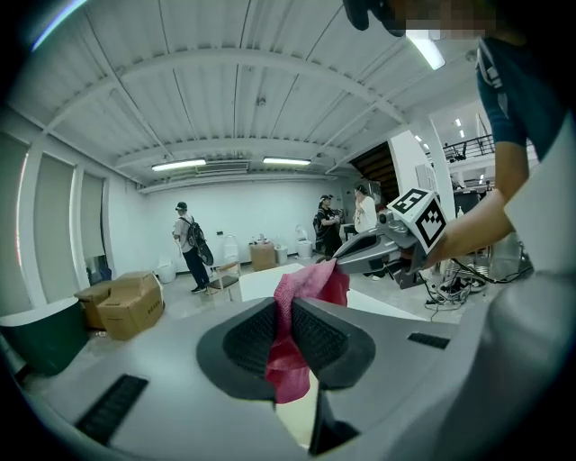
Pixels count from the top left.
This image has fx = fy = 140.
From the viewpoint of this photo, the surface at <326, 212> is 2.9 meters away.
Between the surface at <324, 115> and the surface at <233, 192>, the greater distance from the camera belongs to the surface at <233, 192>.
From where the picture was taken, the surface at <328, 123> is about 2.3 meters away.
